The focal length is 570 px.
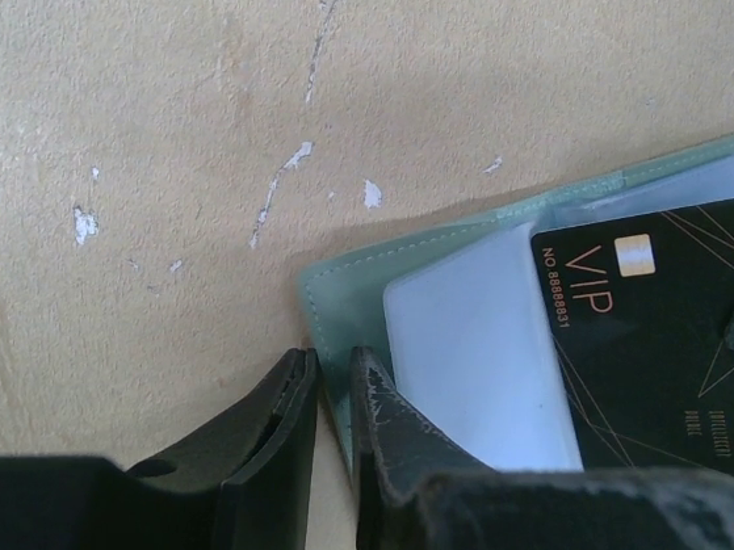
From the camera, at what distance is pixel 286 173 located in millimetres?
143

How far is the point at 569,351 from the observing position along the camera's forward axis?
16.5cm

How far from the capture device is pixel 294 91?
0.459 feet

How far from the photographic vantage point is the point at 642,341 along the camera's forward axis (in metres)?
0.155

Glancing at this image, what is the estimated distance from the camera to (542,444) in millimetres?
171

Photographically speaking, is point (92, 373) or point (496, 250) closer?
point (92, 373)

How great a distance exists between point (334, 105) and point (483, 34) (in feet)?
0.152

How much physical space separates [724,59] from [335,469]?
0.173 meters

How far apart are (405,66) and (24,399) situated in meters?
0.126

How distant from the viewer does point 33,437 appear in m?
0.137

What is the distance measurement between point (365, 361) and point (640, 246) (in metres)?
0.081

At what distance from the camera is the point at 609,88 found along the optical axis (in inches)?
6.50

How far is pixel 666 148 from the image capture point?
17.5cm

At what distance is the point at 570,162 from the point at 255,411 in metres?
0.119

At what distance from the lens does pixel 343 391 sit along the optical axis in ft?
0.509

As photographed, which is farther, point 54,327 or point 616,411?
point 616,411

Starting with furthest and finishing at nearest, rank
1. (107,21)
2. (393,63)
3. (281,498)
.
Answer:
(393,63) > (107,21) > (281,498)

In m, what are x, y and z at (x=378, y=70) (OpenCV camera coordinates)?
(0.003, -0.053, 0.145)

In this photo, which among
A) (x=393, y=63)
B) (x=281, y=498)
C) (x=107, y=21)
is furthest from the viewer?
(x=393, y=63)

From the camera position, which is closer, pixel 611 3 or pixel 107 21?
pixel 107 21

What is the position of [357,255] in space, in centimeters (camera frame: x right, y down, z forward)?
(-0.3, -0.5, 15.1)

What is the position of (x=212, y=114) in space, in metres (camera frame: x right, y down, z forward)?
(-0.038, -0.039, 0.135)

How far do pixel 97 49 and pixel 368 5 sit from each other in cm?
6.6
